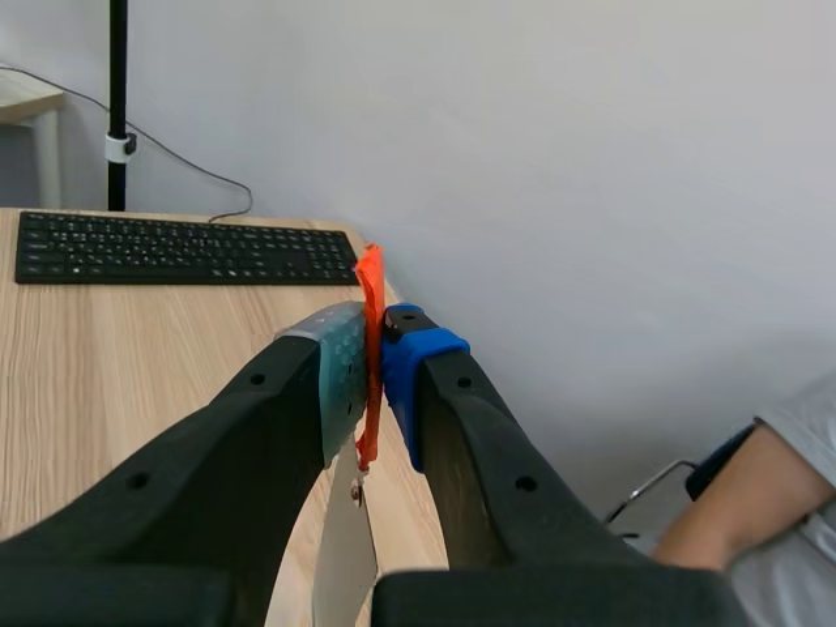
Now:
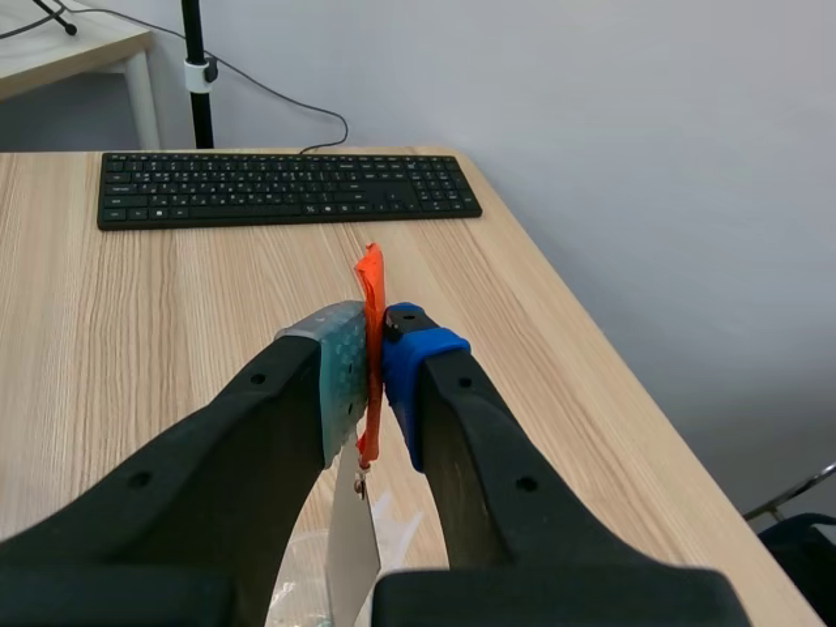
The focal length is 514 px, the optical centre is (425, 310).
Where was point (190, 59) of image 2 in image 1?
[112, 131]
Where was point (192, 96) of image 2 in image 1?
[110, 165]
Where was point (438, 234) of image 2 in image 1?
[327, 299]
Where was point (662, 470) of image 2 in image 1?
hidden
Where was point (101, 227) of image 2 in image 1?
[18, 281]
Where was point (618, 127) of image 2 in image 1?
[477, 219]
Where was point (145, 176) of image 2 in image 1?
[63, 236]
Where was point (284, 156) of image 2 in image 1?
[194, 224]
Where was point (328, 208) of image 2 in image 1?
[233, 272]
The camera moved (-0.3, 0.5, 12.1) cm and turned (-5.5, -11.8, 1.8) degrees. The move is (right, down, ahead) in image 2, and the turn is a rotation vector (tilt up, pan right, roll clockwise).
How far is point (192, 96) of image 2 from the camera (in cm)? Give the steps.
In image 1: (110, 165)
Lens distortion: small
With the camera's turn undone = (110, 165) rotated by (5.5, 11.8, -1.8) degrees = (230, 135)
Shift in y = 135 - 96 = 39 px
Pixels from centre = 135 - 310 = -175 px
Depth = (focal length · move down - pixels from centre · move ahead) / shift = (514 · 0.5 - (-175) · 12.1) / 39 = (257 - (-2117.5)) / 39 = 2374.5 / 39 = 60.9 cm
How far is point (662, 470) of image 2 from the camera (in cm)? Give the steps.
In image 1: hidden, so can't triangulate
Estimated depth ≈ 43.0 cm
